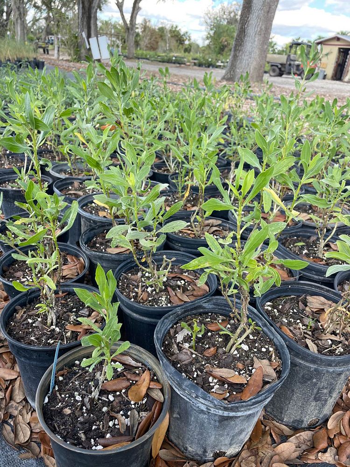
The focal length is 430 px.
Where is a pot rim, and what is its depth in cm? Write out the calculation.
Location: (192, 386)
Opposite edges: (155, 342), (284, 379)
Size in the image = √((284 - 155)² + (379 - 342)²) = 134 px
Real size ≈ 16.0 cm
Depth = focal length · real size / size in the image = 430 · 16.0 / 134 = 51.3 cm
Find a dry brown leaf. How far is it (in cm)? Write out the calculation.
Location: (159, 435)
Opposite edges: (152, 457), (168, 412)
Size in the image = √((168 - 152)² + (457 - 412)²) = 48 px
Real size ≈ 6.2 cm
Depth = focal length · real size / size in the image = 430 · 6.2 / 48 = 55.5 cm
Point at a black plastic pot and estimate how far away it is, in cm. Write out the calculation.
Location: (203, 407)
Opposite edges: (212, 459), (214, 297)
Size in the image = √((214 - 212)² + (459 - 297)²) = 162 px
Real size ≈ 20.2 cm
Depth = focal length · real size / size in the image = 430 · 20.2 / 162 = 53.6 cm
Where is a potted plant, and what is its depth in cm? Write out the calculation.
Location: (221, 343)
Opposite edges: (205, 461), (255, 231)
Size in the image = √((255 - 205)² + (461 - 231)²) = 235 px
Real size ≈ 29.6 cm
Depth = focal length · real size / size in the image = 430 · 29.6 / 235 = 54.2 cm
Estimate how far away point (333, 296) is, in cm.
66.5
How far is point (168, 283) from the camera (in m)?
0.690
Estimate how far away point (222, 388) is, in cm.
52.1
